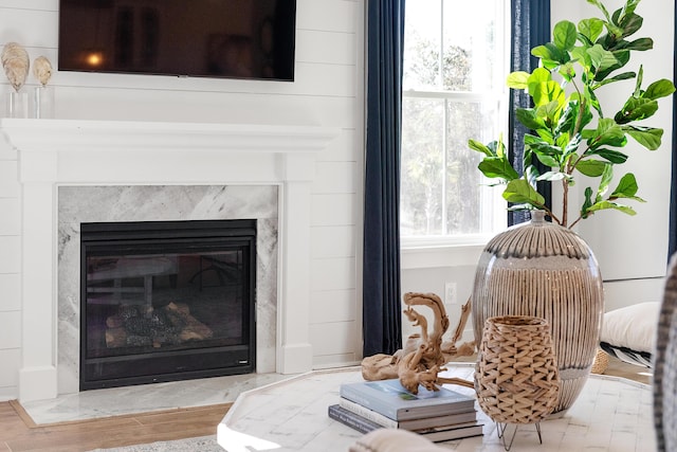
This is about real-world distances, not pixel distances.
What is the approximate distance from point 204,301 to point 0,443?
3.96ft

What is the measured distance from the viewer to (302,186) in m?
4.23

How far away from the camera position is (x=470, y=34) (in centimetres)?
484

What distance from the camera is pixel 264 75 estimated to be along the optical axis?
4.14 meters

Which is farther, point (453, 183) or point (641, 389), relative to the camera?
point (453, 183)

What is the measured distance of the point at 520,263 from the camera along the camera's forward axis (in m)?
2.11

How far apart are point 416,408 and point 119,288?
235 centimetres

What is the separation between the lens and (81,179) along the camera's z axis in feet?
12.5

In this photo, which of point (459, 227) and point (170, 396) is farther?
point (459, 227)

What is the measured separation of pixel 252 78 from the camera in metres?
4.12

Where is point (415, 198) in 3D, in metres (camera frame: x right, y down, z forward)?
(0.40, -0.14, 4.75)

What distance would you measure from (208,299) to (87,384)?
26.2 inches

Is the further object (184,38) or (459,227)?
(459,227)

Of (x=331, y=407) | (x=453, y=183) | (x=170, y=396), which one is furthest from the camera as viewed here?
(x=453, y=183)

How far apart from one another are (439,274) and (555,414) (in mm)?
2668

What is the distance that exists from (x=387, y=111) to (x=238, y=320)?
48.5 inches

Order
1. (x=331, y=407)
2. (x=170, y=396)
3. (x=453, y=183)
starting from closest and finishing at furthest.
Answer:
(x=331, y=407) < (x=170, y=396) < (x=453, y=183)

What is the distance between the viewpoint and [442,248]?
470 cm

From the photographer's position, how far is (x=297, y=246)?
4.25 m

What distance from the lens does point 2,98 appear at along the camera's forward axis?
368 centimetres

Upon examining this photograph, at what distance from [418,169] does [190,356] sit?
1.54 metres

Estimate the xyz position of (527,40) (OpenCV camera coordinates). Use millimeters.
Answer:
(1003, -984, 4809)

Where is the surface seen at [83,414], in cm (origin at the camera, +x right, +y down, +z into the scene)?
(-100, 74, 355)
